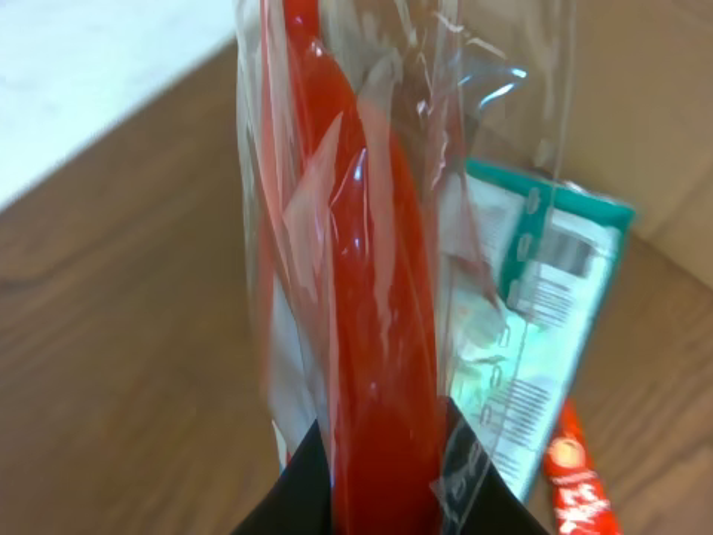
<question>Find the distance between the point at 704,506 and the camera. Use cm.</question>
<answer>Depth: 26.1 centimeters.</answer>
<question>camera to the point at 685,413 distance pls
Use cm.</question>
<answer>It's 28.3 centimeters away.</answer>
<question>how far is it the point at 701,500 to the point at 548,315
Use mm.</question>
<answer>About 131 millimeters apart.</answer>
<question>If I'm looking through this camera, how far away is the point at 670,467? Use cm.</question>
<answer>The camera is 27.1 centimeters from the point at 670,467.</answer>
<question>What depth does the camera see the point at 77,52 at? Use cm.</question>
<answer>Estimated at 40.3 centimeters.</answer>
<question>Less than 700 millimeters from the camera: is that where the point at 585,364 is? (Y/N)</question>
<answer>Y.</answer>
